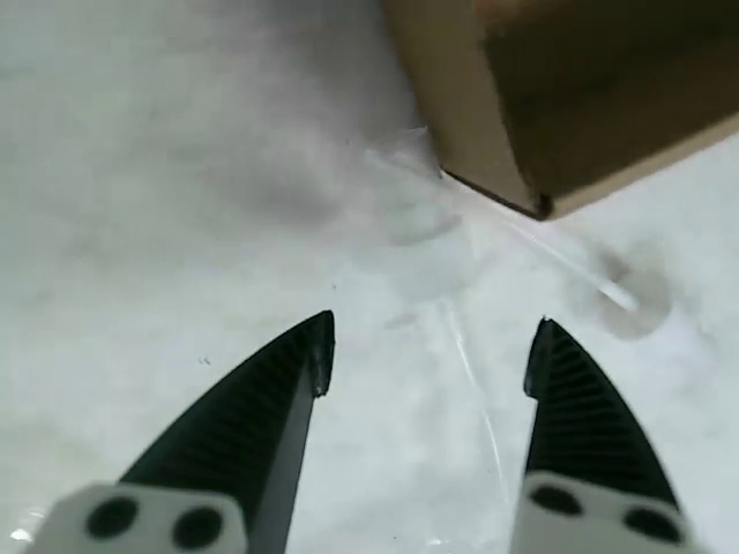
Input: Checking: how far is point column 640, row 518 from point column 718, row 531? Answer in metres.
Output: 0.239 m
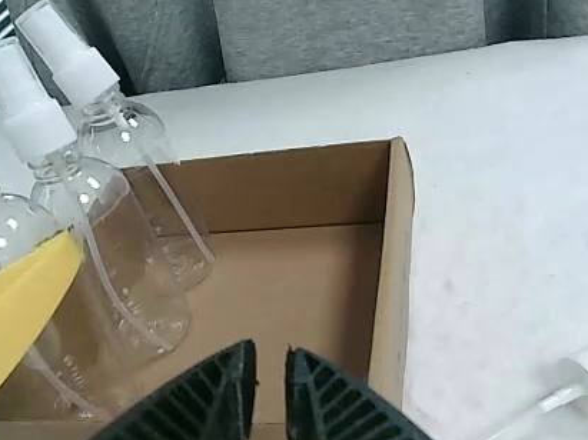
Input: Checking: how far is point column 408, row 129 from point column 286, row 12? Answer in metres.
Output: 0.137 m
